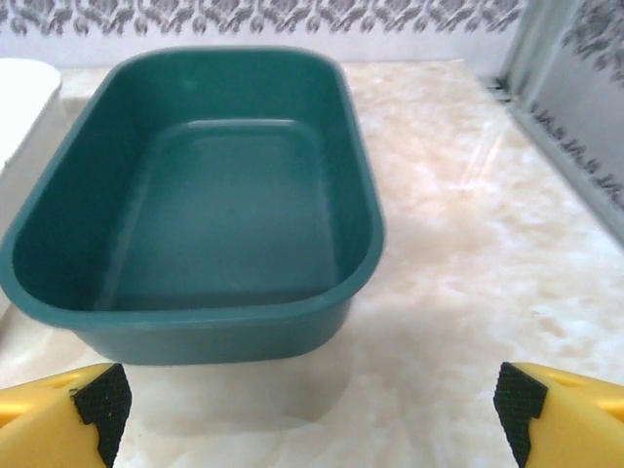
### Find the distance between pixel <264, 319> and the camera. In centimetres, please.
13.9cm.

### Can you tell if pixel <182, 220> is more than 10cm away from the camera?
Yes.

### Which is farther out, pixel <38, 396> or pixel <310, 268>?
Pixel <310, 268>.

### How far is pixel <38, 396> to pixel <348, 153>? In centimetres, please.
18.9cm.

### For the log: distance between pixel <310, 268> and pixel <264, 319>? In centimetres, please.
9.7cm.

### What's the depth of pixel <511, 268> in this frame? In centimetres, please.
24.2cm.

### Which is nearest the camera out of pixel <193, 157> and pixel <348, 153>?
Pixel <348, 153>.

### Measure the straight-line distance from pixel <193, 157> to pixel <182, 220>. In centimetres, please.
7.0cm.

